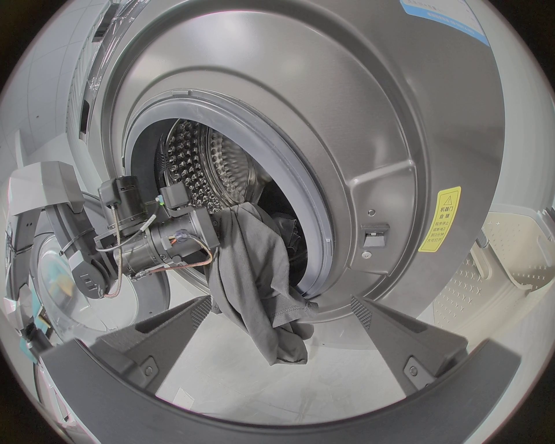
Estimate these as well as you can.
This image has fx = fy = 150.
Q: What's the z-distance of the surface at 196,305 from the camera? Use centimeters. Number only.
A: 7.8
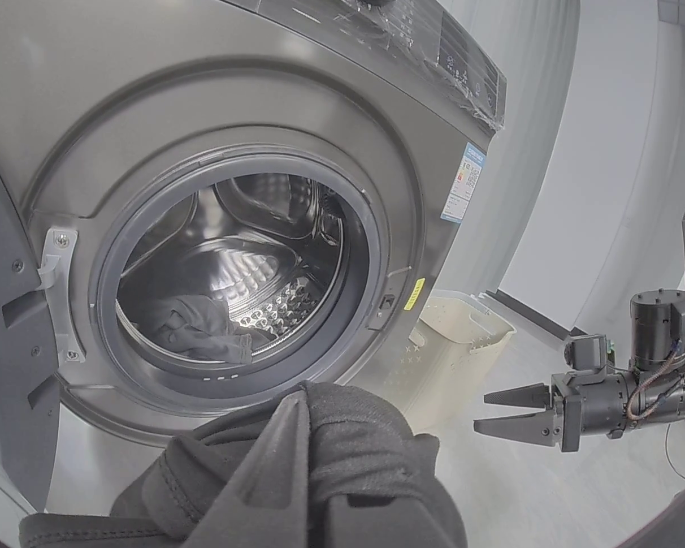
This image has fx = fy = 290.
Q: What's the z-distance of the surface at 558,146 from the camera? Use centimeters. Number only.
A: 191.6
